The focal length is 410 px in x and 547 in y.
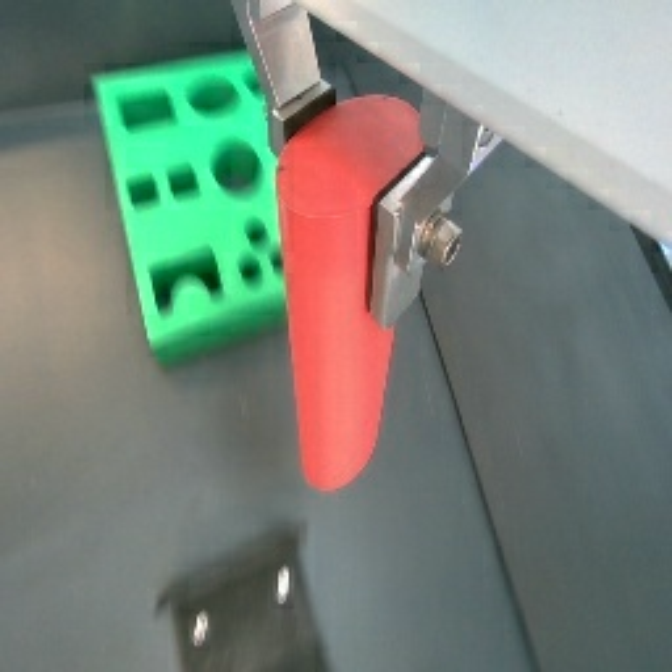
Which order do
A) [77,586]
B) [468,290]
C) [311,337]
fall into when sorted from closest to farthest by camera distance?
[311,337], [77,586], [468,290]

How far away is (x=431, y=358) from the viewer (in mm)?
484

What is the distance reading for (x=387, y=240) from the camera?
0.113 metres

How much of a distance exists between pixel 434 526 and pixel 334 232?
37.9 centimetres

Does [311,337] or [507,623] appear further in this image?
[507,623]

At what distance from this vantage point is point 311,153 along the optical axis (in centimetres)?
12.5

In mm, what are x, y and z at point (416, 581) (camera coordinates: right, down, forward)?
(89, 187, 414)

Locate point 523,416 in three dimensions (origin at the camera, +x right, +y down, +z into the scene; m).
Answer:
(0.205, 0.063, 0.428)

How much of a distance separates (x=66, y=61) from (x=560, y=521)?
24.62 inches

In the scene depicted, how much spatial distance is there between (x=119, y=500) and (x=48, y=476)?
0.207 feet

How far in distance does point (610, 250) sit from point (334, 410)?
35.6cm

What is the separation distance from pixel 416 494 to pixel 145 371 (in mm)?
296

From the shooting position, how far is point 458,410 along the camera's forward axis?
0.469 metres

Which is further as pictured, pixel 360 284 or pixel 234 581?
pixel 234 581

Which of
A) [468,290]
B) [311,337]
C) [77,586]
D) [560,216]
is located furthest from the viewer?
[468,290]

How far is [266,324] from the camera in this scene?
1.453ft

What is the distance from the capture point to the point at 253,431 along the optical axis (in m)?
0.416

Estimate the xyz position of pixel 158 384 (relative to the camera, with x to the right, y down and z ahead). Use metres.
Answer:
(-0.169, 0.036, 0.407)

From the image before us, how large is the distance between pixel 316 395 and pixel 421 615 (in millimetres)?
321

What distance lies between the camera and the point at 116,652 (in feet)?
1.125

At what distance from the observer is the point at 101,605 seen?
1.145ft

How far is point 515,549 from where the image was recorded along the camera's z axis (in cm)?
42.7

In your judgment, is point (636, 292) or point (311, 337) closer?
point (311, 337)
